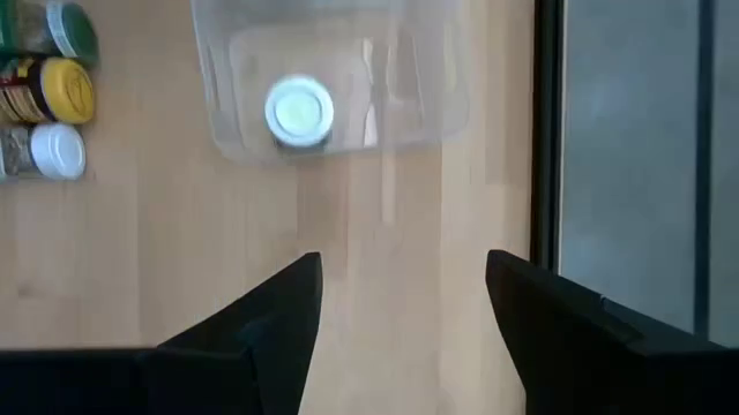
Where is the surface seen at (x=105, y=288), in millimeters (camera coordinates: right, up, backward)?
(-238, -72, -331)

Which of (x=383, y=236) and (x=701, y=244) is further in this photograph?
(x=701, y=244)

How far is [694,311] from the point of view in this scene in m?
1.567

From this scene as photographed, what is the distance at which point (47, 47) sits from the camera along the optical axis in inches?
11.22

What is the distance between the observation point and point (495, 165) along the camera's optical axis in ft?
1.280

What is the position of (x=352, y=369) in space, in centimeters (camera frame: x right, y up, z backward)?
(-1.9, -16.1, -37.2)

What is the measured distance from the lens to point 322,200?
1.185 ft

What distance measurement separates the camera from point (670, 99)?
4.960ft

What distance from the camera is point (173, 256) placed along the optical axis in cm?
34.0

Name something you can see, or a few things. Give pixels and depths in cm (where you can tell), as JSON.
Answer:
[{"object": "clear plastic container", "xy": [345, 104]}, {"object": "white-lidded jar", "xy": [299, 112], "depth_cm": 24.8}]

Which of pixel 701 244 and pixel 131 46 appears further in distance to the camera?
pixel 701 244

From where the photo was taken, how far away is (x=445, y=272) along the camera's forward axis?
0.385 m

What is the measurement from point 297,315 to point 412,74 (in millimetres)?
335

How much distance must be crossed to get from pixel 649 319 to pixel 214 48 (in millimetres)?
373

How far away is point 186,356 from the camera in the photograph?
43mm

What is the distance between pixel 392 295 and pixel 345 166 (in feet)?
0.449

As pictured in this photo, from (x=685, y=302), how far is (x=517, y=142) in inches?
67.42
